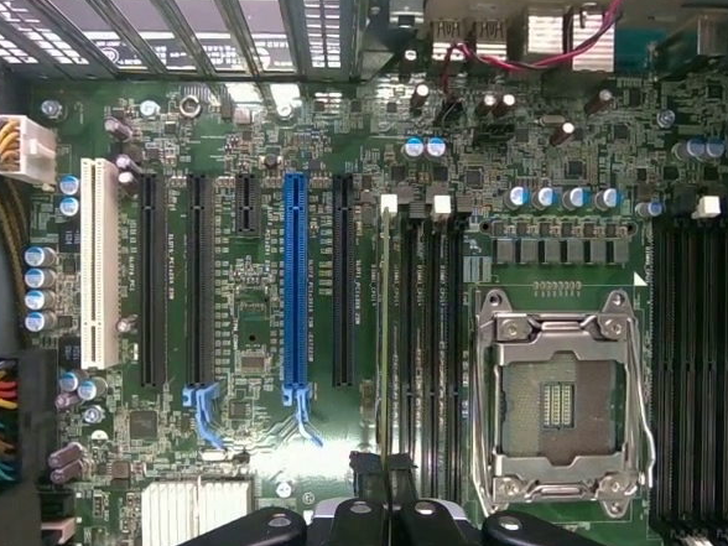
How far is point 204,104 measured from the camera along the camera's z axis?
0.216 metres

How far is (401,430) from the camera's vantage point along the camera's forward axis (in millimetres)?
215

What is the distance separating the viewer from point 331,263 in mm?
217

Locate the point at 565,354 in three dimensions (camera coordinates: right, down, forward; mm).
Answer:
(90, 37, 217)

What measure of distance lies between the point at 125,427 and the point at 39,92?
0.152 meters

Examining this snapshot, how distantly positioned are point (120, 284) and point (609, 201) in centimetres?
21.8

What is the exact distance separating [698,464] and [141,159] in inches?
11.30

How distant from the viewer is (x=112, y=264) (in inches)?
8.09

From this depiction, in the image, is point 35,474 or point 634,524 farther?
point 634,524

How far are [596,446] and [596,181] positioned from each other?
0.120 m

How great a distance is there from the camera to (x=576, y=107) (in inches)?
8.81

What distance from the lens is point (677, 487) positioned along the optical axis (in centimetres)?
21.9

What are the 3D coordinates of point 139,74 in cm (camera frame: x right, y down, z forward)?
(-9.7, -8.6, 21.0)

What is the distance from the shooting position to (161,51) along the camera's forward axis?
19.3 cm

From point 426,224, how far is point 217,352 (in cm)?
10.8

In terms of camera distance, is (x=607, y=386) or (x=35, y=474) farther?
(x=607, y=386)

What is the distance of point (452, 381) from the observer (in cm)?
21.6

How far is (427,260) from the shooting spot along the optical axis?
21.7 cm

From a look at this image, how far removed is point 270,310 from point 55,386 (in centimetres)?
9.7

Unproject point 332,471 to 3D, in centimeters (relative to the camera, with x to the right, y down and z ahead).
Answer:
(-1.4, 8.9, 21.4)
